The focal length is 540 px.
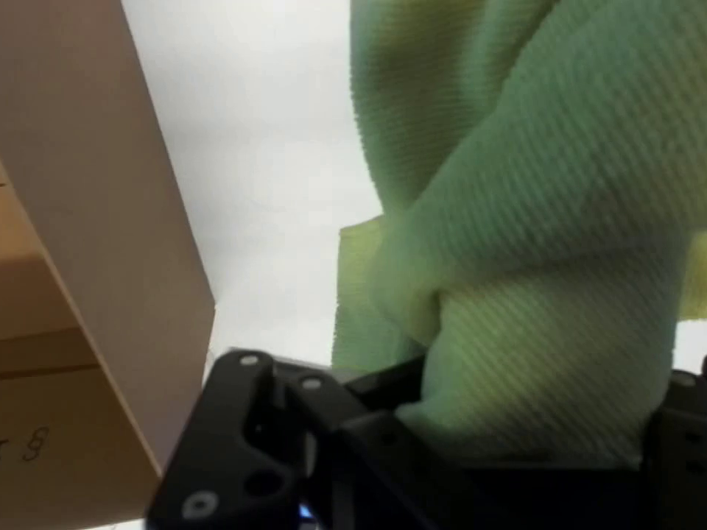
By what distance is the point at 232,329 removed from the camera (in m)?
0.650

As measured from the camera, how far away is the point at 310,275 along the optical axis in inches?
24.28

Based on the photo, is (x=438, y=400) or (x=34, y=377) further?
(x=34, y=377)

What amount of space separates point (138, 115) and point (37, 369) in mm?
298

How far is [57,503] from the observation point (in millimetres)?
440

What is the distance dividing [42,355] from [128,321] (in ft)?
0.914

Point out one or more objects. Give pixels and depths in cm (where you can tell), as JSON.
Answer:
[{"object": "box wall", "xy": [81, 148], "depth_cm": 34.7}, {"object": "folded towel", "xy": [560, 331]}]

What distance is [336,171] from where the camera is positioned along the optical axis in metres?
0.554

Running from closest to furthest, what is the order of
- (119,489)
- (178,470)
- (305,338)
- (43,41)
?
1. (178,470)
2. (43,41)
3. (119,489)
4. (305,338)

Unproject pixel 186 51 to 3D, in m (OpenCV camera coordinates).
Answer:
(-0.147, -0.189, 0.483)

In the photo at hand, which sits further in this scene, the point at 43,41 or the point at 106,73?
the point at 106,73

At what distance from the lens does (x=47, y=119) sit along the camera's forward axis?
309mm

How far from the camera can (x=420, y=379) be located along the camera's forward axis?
125 mm

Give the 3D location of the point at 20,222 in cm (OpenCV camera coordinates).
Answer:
(-32.6, -4.2, 54.1)

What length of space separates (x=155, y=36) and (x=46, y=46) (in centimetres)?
17.1

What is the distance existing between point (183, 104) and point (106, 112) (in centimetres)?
11.9

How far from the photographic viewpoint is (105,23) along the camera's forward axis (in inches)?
16.75

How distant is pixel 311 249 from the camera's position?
0.599m
